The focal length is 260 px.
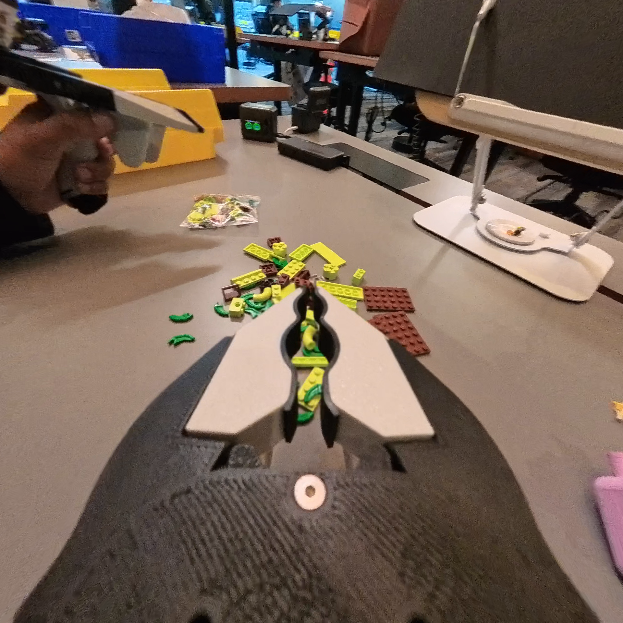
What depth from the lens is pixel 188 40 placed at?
24.07 inches

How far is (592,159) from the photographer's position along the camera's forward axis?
220mm

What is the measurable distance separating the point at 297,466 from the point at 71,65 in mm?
1148

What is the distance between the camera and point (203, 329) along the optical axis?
0.222 meters

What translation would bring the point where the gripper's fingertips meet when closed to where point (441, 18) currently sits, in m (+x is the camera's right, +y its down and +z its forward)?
(0.140, -0.300, 0.128)

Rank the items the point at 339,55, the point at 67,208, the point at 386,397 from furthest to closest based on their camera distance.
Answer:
the point at 339,55
the point at 67,208
the point at 386,397

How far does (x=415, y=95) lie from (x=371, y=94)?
539.3 centimetres

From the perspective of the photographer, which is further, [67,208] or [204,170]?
[204,170]

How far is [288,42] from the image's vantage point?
202.8cm

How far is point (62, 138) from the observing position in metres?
0.225

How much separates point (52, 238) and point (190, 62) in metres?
0.634

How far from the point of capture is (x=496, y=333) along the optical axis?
24.5 cm

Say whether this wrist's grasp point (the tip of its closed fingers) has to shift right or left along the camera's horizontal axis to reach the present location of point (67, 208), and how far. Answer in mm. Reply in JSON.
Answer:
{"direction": "left", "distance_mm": 313}

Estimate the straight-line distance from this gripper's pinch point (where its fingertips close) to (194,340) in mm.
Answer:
119

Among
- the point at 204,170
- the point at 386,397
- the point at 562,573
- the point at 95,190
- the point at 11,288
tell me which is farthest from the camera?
the point at 204,170

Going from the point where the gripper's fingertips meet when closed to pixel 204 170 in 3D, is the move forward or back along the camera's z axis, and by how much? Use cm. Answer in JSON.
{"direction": "forward", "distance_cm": 30.3}

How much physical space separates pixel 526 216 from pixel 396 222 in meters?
0.232

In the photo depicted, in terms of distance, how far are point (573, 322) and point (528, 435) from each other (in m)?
0.159

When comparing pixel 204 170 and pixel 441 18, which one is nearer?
pixel 441 18

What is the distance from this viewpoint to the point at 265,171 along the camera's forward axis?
1.541ft

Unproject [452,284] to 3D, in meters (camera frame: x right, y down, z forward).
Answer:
(0.156, -0.030, 0.290)

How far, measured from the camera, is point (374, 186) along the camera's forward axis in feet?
1.516

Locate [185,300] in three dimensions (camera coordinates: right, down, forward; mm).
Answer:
(-118, -10, 243)

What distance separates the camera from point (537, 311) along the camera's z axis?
27.0 centimetres

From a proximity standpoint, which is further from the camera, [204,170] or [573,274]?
[204,170]

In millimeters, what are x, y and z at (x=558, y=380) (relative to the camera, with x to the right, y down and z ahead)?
(202, 56, 214)

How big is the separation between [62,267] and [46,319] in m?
0.073
